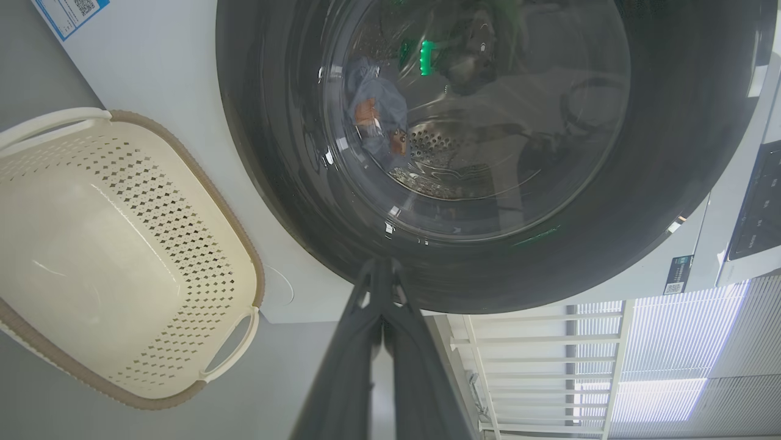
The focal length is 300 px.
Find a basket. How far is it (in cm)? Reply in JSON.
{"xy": [131, 269], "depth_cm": 37.0}
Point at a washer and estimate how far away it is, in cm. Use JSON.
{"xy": [584, 107], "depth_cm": 27.8}
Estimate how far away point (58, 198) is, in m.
0.312
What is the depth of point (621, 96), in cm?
25.5
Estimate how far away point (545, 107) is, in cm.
29.3
